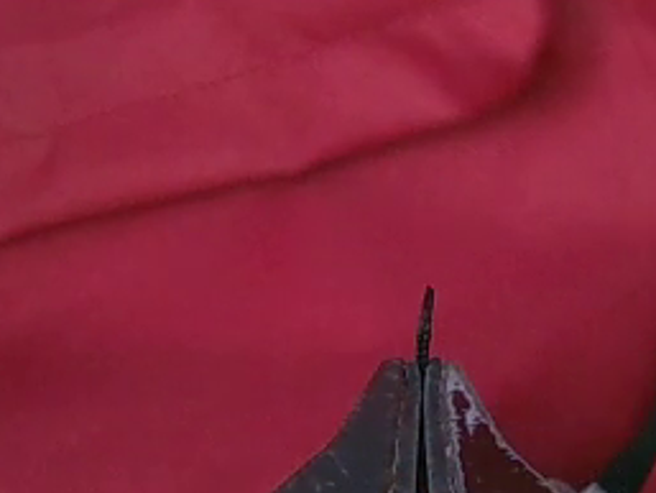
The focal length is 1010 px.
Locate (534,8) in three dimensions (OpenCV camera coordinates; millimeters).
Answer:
(46, -53, 220)

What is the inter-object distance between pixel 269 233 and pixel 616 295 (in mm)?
91

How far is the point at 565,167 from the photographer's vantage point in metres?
0.225

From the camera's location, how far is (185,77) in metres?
0.263

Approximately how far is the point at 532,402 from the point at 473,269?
0.034 metres

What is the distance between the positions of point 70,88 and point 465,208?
113 millimetres

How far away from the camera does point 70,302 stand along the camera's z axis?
0.939 feet

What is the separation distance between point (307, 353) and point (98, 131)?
82 mm

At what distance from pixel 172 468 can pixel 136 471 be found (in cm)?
1.0

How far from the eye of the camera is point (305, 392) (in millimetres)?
251

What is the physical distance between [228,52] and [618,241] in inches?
4.26

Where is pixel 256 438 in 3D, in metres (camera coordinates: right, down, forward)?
(-0.017, 0.047, 0.252)

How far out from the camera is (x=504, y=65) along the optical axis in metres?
0.223

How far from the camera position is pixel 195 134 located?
0.261 meters

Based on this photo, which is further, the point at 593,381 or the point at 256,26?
the point at 256,26

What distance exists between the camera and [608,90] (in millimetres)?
223

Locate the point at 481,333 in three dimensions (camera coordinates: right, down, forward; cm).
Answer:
(3.5, 2.0, 22.8)

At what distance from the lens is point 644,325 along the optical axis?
21.6cm

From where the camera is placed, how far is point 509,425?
0.220m

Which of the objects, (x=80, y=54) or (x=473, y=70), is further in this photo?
(x=80, y=54)

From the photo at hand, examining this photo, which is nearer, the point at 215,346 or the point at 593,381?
the point at 593,381
